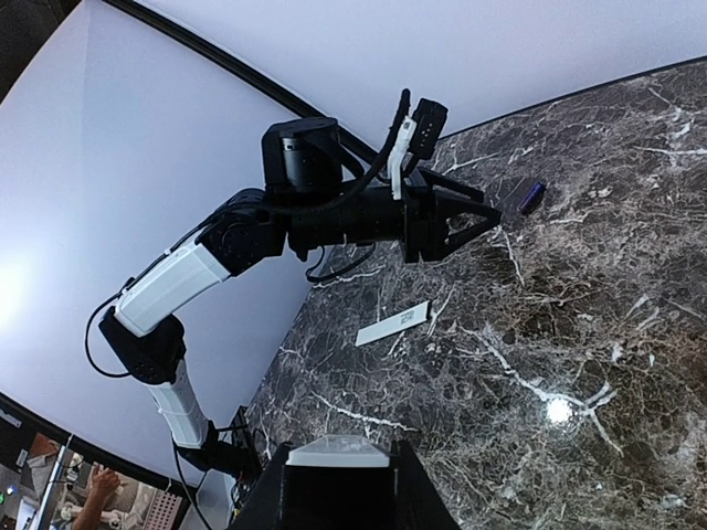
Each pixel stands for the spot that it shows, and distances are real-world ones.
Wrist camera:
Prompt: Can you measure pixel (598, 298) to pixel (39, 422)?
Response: 1113 millimeters

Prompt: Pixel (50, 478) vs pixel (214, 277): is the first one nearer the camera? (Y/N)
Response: N

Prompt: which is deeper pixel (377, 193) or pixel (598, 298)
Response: Pixel (377, 193)

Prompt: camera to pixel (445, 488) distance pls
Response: 296 millimeters

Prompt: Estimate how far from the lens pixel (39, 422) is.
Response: 676 millimeters

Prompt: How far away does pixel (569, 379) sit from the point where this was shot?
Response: 256 millimeters

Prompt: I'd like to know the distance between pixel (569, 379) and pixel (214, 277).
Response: 345 millimeters

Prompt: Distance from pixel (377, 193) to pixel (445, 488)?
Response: 283 millimeters

